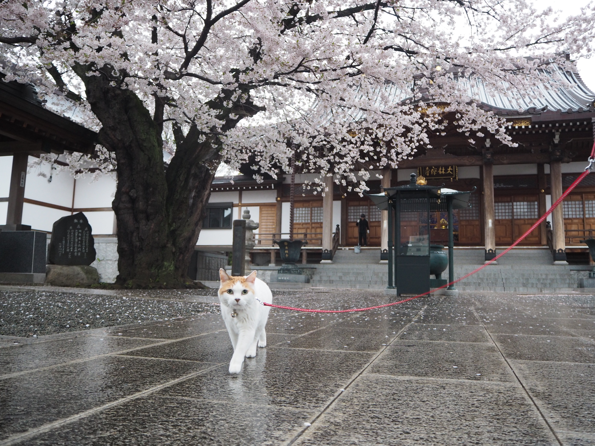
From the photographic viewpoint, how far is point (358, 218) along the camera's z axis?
66.8 ft

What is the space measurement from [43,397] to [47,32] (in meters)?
8.94

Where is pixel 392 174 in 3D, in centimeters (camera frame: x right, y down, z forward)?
(444, -229, 1966)

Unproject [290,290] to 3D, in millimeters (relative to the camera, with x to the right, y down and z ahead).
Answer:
(-196, 1984, 12383)

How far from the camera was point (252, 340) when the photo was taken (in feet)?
8.16

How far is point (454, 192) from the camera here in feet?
35.7

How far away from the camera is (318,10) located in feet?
29.6

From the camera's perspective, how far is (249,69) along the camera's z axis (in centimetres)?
911

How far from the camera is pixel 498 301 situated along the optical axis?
8.66 meters

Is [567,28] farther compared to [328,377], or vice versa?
[567,28]

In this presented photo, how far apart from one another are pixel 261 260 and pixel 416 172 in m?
8.44

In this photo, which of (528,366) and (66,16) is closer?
(528,366)

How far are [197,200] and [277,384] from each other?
8.86 metres

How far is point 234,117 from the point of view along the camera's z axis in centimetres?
956

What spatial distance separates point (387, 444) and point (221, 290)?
133 cm

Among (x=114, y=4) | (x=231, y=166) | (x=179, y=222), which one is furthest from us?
(x=231, y=166)

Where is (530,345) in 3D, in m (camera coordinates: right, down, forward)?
(1.81, 0.95, 3.28)

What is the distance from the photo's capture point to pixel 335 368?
7.93 ft

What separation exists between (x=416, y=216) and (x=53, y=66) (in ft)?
29.0

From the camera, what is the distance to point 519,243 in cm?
1797

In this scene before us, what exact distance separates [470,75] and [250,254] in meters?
13.4

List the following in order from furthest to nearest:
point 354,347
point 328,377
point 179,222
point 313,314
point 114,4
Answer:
point 179,222 → point 114,4 → point 313,314 → point 354,347 → point 328,377
